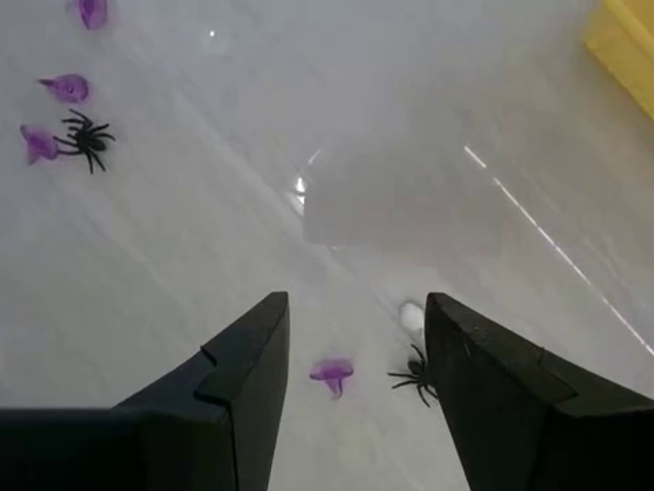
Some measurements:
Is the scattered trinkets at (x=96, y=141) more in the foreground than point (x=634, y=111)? no
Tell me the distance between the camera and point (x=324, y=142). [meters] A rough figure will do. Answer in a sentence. It's about 0.22 m away.
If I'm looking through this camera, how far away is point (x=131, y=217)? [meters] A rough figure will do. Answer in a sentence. It's 0.25 m away.
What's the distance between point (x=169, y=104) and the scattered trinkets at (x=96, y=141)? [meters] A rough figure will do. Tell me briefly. Roughly 0.05 m in a straight line.
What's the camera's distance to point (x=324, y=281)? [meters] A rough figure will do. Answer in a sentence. I'd say 0.23 m.
